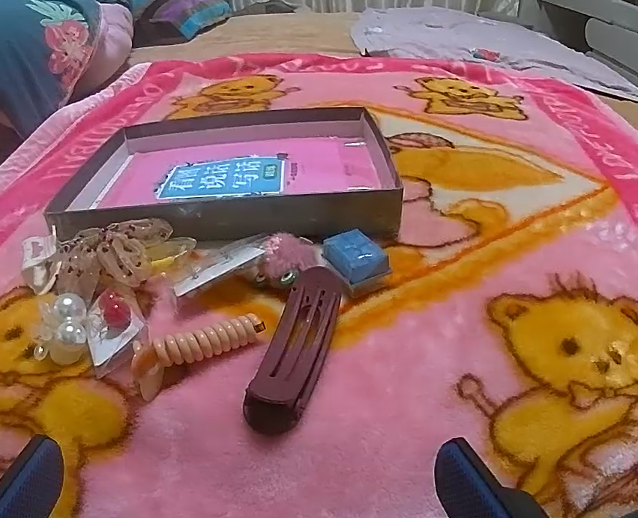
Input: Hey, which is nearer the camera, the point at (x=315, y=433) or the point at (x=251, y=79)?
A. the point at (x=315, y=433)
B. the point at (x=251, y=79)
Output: A.
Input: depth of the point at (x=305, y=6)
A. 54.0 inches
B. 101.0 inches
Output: B.
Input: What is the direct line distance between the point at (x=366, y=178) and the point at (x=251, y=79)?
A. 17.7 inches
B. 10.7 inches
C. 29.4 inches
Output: A.
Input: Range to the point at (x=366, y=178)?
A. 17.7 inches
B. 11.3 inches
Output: A.
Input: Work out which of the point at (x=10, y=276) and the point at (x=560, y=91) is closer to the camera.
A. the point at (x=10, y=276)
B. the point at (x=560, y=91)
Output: A.
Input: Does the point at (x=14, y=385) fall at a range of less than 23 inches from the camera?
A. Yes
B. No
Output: A.
